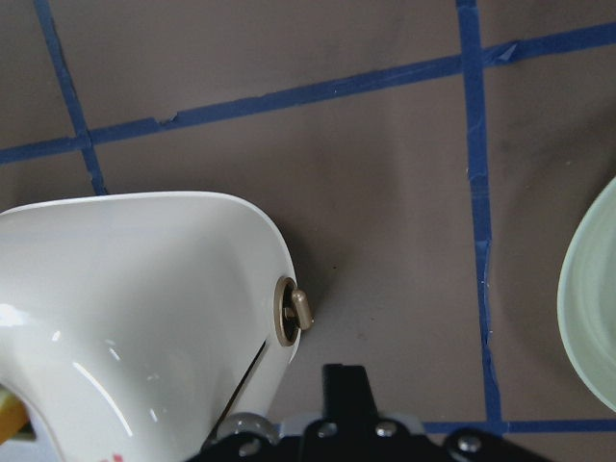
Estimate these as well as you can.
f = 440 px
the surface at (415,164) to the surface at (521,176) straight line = 6 centimeters
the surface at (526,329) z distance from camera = 28 centimeters
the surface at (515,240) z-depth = 26 centimeters
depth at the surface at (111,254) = 19 centimeters
